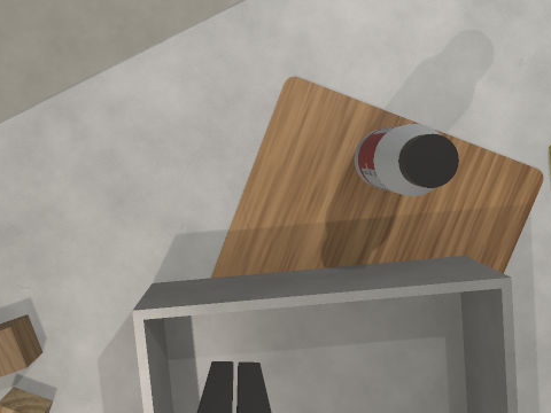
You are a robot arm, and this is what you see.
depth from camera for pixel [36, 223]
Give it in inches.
16.9 inches.

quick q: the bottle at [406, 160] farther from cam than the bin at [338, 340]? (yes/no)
No.

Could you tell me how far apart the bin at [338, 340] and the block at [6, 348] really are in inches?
9.6 inches.

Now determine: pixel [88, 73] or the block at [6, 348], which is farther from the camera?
Pixel [88, 73].

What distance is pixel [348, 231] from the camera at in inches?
17.3 inches.

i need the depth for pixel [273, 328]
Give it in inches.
17.4 inches.

